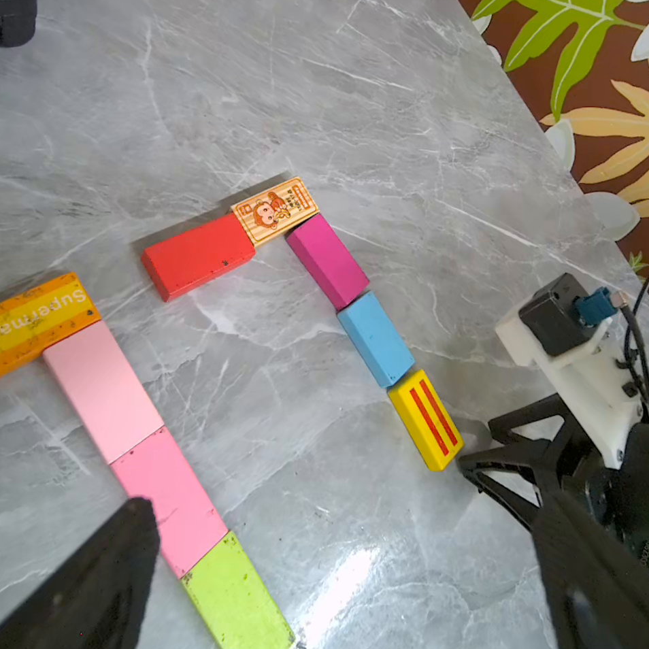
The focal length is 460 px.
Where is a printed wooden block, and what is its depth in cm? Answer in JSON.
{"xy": [1, 339], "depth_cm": 21.1}
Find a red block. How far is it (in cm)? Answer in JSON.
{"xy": [201, 254], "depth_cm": 27.3}
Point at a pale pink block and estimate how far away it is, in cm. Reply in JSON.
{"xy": [155, 475], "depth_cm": 22.3}
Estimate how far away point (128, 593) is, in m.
0.084
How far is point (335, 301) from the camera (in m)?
0.317
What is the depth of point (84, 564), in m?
0.074
